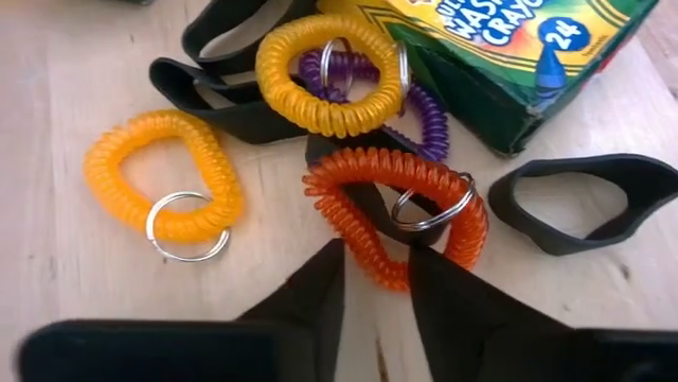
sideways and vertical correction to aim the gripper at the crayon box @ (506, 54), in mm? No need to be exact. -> right by 40 millimetres, then up by 60 millimetres
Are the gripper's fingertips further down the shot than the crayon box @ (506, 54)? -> yes
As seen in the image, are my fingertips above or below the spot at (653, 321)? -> above
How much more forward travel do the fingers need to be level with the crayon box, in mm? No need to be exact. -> 16 millimetres
